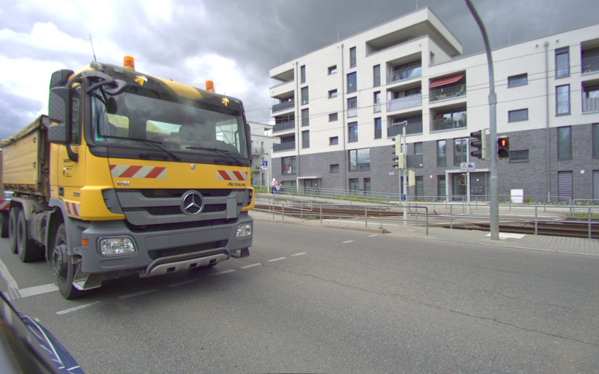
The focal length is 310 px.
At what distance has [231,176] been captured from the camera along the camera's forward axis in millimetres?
5081

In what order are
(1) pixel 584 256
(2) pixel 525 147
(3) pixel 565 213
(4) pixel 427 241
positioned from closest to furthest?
(1) pixel 584 256 < (4) pixel 427 241 < (3) pixel 565 213 < (2) pixel 525 147

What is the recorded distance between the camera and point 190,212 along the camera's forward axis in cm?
444

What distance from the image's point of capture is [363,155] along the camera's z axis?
40.8m

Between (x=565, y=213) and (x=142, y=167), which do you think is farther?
(x=565, y=213)

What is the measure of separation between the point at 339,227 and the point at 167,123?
6.99 meters

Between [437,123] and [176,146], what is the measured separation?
31.5 m

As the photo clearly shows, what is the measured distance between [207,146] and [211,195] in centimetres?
77

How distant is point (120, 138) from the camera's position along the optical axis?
17.9ft

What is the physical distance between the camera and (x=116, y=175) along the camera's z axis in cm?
381

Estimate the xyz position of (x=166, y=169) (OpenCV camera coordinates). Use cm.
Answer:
(-173, -22, 419)

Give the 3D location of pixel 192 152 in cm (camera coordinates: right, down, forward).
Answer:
(-150, -48, 455)

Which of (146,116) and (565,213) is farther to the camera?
(565,213)

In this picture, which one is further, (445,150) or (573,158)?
(445,150)

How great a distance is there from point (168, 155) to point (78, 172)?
1.04 m

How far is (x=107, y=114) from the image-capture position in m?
5.34

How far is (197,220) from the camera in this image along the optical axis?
4680 mm

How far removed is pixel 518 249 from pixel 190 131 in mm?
7774

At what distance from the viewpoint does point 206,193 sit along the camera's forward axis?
15.5ft

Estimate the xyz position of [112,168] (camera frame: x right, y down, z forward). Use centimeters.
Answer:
(-224, -21, 382)

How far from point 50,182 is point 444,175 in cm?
3135

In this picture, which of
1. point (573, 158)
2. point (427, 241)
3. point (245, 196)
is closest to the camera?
point (245, 196)

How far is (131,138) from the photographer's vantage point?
558 centimetres
